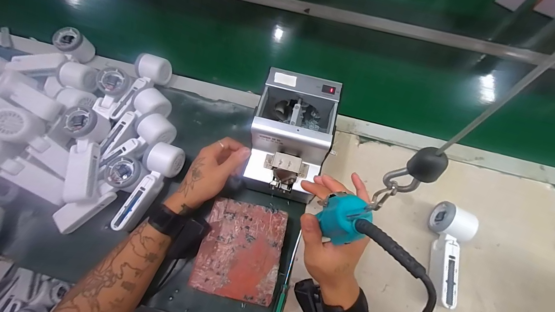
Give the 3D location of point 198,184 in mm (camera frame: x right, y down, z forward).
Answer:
(-127, 45, 392)

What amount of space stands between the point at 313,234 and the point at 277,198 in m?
0.198

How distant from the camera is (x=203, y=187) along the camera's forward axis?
1.290 feet

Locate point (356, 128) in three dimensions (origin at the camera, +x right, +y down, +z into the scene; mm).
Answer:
(172, -59, 531)

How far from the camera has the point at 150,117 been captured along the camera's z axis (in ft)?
1.545

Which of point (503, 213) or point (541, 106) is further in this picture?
point (541, 106)

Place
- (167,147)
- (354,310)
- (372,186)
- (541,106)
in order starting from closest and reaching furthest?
(354,310) < (167,147) < (372,186) < (541,106)

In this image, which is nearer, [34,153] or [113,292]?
[113,292]

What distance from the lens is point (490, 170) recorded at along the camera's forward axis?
1.641ft

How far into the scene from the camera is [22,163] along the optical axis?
409mm

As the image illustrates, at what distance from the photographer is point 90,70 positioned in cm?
49.9

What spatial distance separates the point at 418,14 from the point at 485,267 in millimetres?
940

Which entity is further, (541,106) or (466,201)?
(541,106)

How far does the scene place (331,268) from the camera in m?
0.293

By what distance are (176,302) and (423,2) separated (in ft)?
3.963

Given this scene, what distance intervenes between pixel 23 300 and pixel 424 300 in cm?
86.7

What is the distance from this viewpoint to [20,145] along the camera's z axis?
1.308ft

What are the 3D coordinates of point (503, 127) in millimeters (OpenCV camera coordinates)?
(1253, -158, 1354)

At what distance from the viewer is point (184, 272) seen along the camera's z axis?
412 mm

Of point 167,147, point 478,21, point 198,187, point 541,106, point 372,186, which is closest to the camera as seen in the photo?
point 198,187

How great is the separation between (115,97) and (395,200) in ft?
1.923

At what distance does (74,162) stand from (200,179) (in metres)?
0.218

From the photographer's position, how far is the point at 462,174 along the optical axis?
49.1 centimetres
